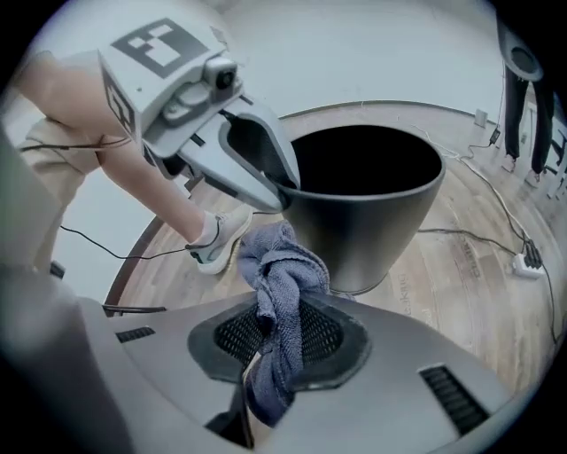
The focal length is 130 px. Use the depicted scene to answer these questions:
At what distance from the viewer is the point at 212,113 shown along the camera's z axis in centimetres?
8.4

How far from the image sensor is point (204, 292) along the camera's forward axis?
0.36 m

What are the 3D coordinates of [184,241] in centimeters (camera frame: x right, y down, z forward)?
(-48.3, 8.7, 57.6)

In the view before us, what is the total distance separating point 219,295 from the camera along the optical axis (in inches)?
13.22

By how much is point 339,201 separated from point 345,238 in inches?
1.65

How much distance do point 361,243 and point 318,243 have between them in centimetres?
4.5

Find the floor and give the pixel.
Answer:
[478,266]

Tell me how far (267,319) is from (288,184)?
0.12m

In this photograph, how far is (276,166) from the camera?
135 millimetres

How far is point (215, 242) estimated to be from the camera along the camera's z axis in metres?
0.34

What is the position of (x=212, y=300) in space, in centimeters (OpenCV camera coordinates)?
(-20.2, 22.0, 33.1)

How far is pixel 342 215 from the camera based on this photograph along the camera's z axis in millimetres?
101

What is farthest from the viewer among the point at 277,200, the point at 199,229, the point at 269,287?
the point at 199,229

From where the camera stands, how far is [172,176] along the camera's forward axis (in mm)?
103

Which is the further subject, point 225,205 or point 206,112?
point 225,205

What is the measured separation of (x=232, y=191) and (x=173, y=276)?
574 mm

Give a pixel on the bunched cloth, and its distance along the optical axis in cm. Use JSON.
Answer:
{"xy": [279, 274], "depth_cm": 8.9}

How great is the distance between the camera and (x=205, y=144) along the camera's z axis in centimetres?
8.5

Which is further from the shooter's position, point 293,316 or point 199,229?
point 199,229
